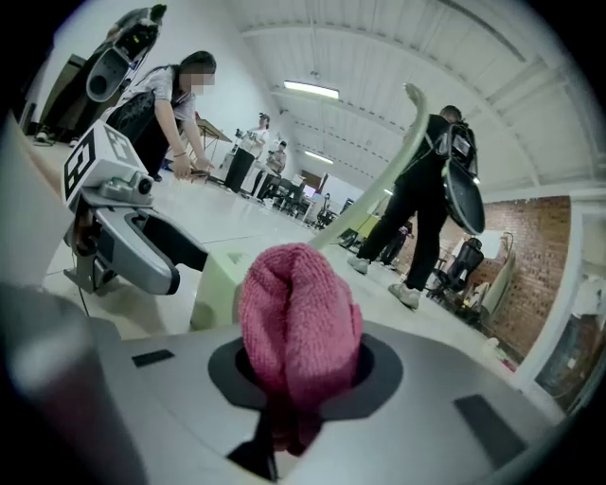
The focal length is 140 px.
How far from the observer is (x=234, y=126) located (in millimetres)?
2510

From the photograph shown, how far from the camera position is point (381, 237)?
93.7 cm

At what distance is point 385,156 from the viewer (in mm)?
3658

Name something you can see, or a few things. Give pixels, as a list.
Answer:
- cloth (298, 322)
- green block (220, 284)

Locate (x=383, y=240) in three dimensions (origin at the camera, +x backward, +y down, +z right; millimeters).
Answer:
(-935, -9, 532)

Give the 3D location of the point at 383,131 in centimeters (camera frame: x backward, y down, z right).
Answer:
(-269.3, -267.5, 182.6)

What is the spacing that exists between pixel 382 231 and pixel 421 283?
0.43 metres

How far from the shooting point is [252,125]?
294.4 centimetres

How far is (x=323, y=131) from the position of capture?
3946 mm

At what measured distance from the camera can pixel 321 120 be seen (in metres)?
3.46

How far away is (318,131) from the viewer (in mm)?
4040

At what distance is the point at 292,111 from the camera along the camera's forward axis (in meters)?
3.47
